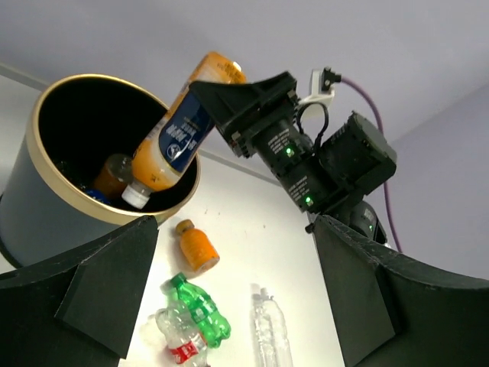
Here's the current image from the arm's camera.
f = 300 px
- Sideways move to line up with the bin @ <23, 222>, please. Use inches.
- Left 11.1 inches
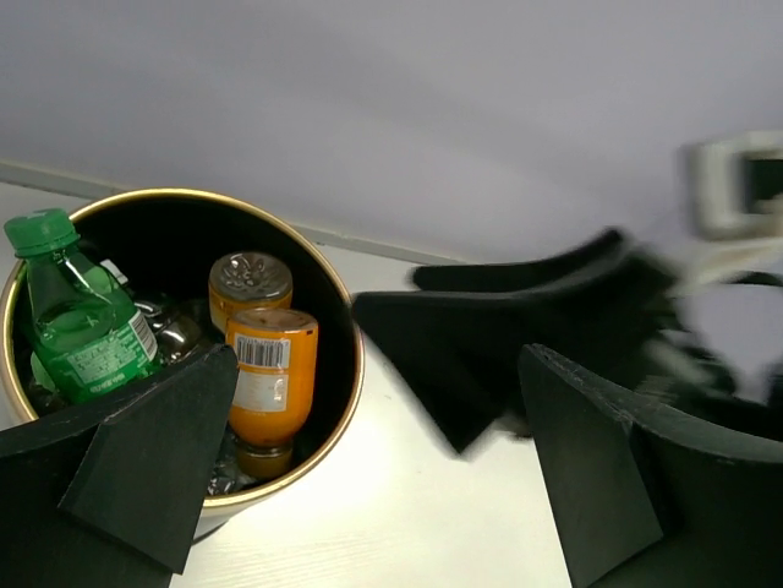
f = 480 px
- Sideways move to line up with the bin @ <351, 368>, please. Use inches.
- Left 1.0 inches
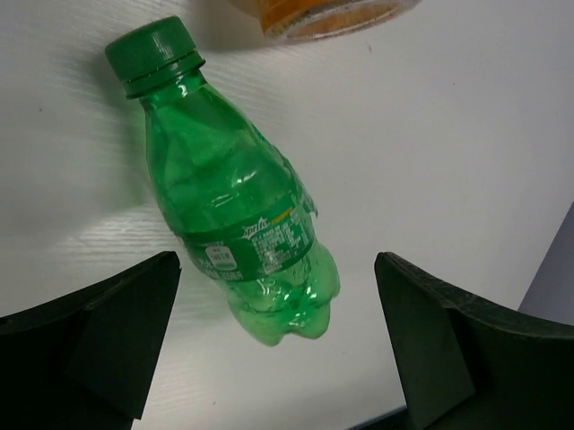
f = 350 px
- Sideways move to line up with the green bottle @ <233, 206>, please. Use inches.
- Left 0.6 inches
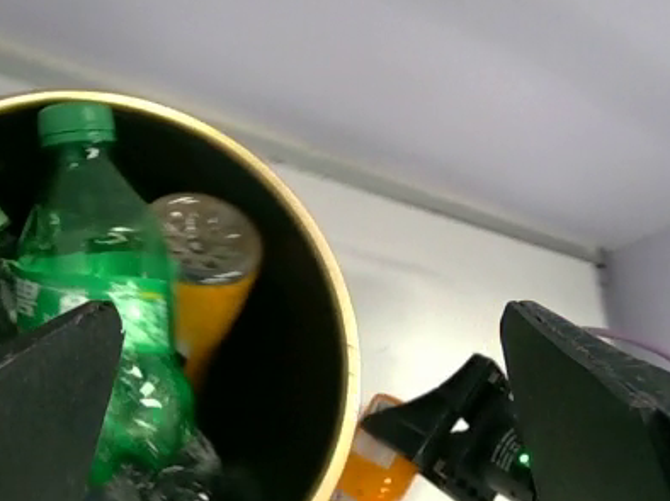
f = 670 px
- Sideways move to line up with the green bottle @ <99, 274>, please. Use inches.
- Left 3.4 inches
